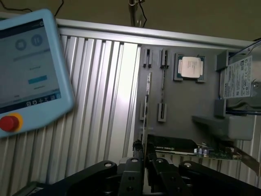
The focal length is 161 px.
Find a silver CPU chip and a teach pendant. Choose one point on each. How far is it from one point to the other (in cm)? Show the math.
Silver CPU chip: at (191, 67), depth ≈ 31.9 cm
Teach pendant: at (29, 69), depth ≈ 31.7 cm
Offset across the image ≈ 32.4 cm
Depth offset = 31.9 - 31.7 = 0.2 cm
Total distance = sqrt(offset across the image^2 + depth offset^2) = sqrt(32.4^2 + 0.2^2) = 32.4 cm
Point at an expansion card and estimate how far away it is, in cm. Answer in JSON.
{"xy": [175, 145], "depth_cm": 26.0}
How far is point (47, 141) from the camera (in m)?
0.345
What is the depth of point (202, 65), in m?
0.319
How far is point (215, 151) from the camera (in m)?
0.266
